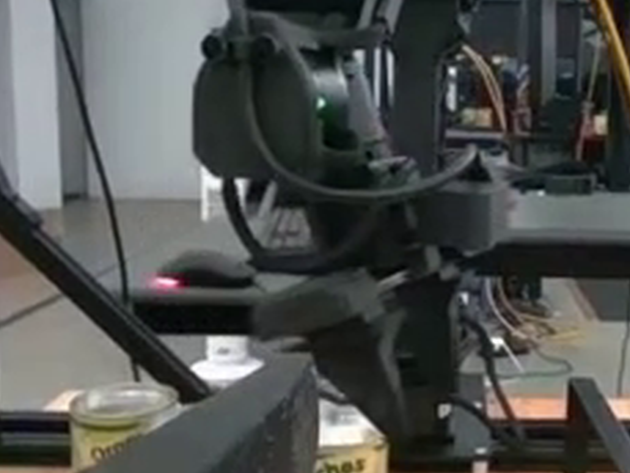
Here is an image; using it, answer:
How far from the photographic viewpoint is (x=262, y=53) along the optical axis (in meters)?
0.417

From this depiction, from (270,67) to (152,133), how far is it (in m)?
5.312

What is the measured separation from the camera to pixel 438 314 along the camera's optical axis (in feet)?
1.839

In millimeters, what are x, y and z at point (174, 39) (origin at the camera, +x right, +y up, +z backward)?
(-791, 1163, -5517)

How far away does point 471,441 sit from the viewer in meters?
0.720

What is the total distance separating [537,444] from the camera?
72.2 cm

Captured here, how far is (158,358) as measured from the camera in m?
0.741

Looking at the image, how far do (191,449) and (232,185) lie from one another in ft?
1.192

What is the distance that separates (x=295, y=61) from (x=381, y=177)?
8.6cm

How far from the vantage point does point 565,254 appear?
105.6cm

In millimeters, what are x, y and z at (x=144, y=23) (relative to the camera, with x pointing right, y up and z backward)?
(-967, 1260, -5546)

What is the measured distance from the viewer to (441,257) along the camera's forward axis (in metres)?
0.529

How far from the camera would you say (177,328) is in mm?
1053

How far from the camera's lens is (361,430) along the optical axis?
1.786 feet

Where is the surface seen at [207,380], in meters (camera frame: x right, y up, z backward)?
(-0.083, -0.118, -0.758)

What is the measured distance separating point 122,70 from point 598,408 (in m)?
5.503
